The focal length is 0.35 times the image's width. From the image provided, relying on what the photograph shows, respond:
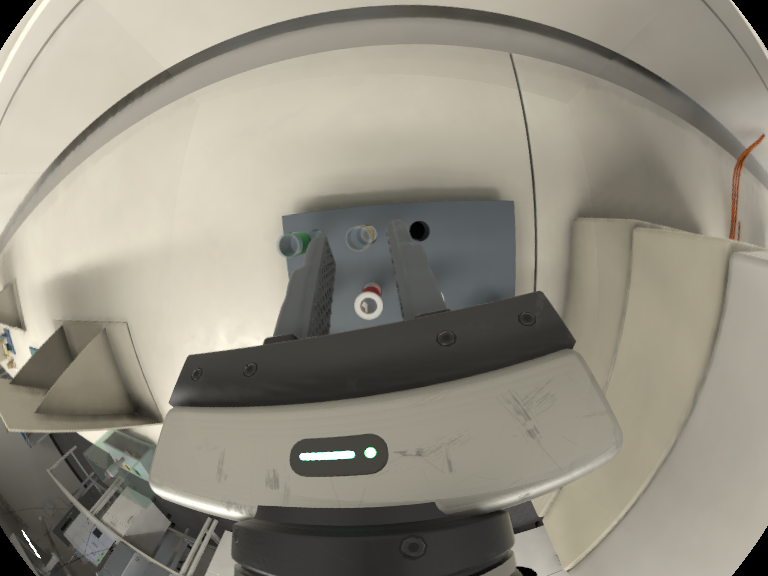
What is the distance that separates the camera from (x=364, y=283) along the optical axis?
238 millimetres

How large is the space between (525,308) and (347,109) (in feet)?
0.860

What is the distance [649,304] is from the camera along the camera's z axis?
5.55 inches

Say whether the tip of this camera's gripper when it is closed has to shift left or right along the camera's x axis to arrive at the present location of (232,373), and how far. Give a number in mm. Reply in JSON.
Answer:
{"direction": "left", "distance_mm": 27}

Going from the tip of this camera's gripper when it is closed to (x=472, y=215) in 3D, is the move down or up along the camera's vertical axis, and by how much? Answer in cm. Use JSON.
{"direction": "up", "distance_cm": 3.9}

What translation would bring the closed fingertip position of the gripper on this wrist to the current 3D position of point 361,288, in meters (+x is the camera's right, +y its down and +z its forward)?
(-0.006, 0.025, 0.089)

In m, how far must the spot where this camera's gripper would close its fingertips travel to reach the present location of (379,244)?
0.082

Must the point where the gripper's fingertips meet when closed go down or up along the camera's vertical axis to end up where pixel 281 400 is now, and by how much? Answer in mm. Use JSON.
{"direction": "down", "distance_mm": 50}

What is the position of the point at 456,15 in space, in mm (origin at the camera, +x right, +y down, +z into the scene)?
(87, -326, 200)

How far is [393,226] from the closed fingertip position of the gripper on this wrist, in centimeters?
2.4

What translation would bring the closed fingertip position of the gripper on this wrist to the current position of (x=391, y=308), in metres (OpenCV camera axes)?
(0.020, 0.043, 0.093)

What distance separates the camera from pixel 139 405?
32.6 cm

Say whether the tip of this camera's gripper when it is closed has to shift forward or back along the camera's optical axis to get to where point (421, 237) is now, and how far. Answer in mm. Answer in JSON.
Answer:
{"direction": "forward", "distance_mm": 108}

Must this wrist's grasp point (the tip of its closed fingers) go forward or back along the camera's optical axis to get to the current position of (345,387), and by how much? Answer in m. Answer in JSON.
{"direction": "back", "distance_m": 0.095}

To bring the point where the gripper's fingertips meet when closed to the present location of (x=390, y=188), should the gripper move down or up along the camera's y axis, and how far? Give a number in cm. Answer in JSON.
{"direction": "up", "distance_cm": 7.2}

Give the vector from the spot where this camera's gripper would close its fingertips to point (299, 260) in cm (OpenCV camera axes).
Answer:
(-6.2, 0.0, 8.4)

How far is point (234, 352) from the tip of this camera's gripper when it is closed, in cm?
9.6

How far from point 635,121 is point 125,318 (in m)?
0.821

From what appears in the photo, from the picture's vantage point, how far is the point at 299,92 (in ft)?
0.745

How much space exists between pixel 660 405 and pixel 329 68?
43.5cm
